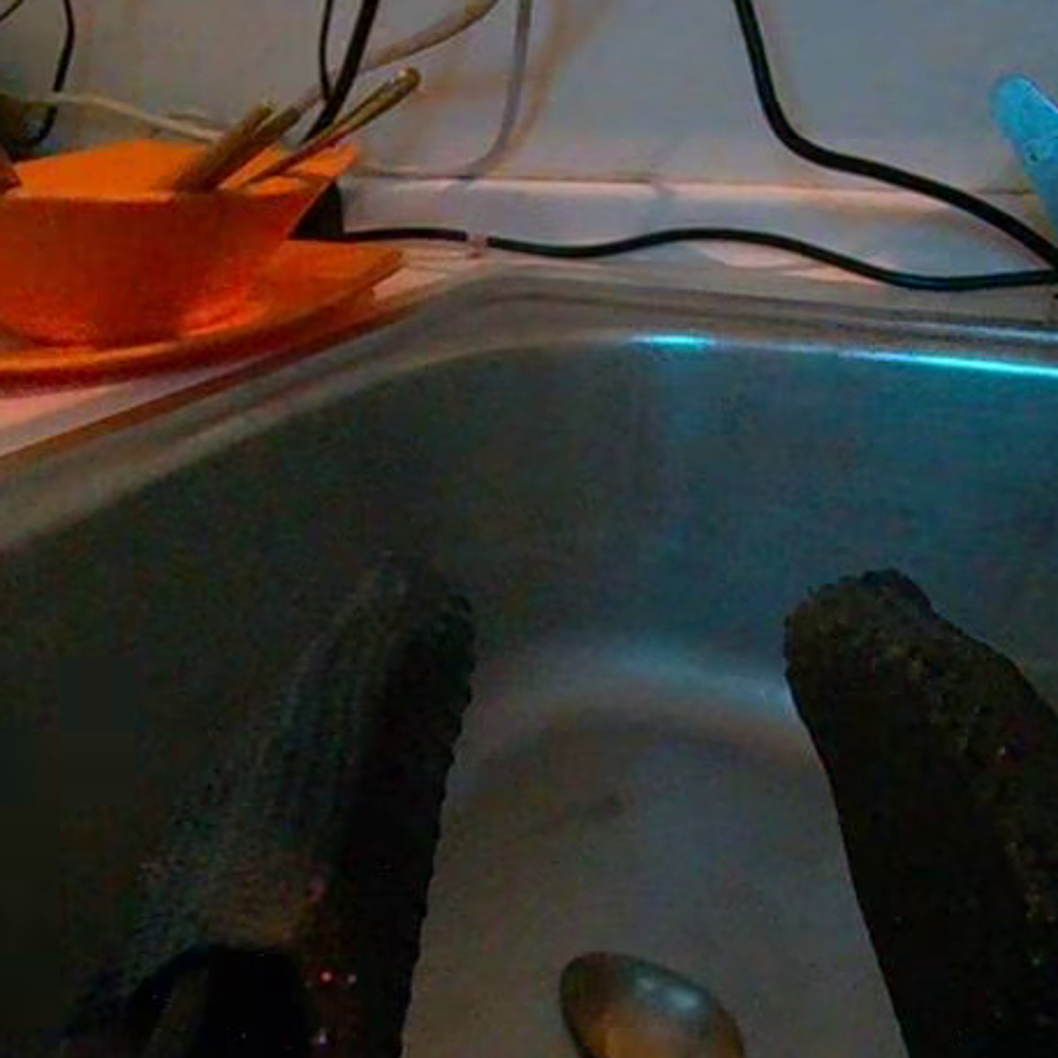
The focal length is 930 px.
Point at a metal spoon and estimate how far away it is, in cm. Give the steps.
Position in the image: (649, 1026)
Endpoints: (566, 1026), (737, 1026)
Size in the image = 737 − 566 = 171 px
True size ≈ 5.4 cm
Depth = focal length × true size / size in the image = 930 × 5.4 / 171 = 29.4 cm
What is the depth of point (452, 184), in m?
0.482
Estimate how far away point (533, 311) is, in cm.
38.4
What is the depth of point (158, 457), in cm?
26.9
